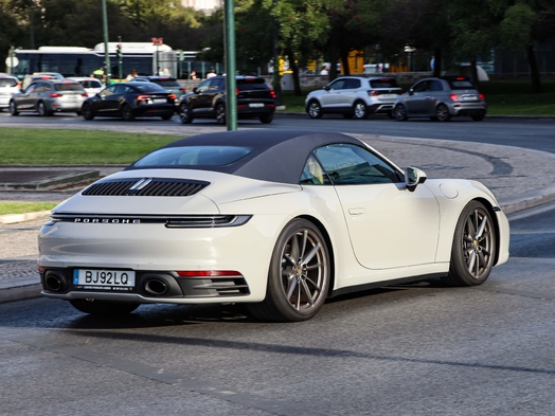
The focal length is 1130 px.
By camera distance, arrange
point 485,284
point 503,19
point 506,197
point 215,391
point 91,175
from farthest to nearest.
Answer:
point 503,19 → point 91,175 → point 506,197 → point 485,284 → point 215,391

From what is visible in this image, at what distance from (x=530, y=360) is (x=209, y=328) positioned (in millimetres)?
2253

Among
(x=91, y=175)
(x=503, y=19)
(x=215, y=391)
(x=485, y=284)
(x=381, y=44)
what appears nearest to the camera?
(x=215, y=391)

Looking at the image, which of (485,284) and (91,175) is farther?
(91,175)

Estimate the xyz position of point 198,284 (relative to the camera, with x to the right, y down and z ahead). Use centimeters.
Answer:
(-50, 48, 714)

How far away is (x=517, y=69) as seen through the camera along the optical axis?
2839 inches

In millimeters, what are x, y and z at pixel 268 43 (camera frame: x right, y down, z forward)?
(-449, -8182, 56444)

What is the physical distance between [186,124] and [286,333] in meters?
32.9

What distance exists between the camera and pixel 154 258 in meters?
7.13

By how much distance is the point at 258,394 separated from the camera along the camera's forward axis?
5.72m

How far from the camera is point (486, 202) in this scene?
30.7 ft

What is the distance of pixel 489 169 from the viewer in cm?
1941

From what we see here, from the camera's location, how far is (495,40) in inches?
1744

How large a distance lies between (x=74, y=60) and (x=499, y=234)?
6658 centimetres

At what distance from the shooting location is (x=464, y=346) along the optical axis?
6.81m

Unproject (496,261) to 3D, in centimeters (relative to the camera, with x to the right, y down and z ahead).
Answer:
(181, 45, 939)

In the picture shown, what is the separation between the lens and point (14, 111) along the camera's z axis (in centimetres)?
4984

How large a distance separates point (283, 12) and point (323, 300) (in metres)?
45.9

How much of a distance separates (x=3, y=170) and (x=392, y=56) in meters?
41.9

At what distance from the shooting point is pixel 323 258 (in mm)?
7785

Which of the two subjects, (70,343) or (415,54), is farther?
(415,54)

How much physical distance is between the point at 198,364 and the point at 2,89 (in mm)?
51150
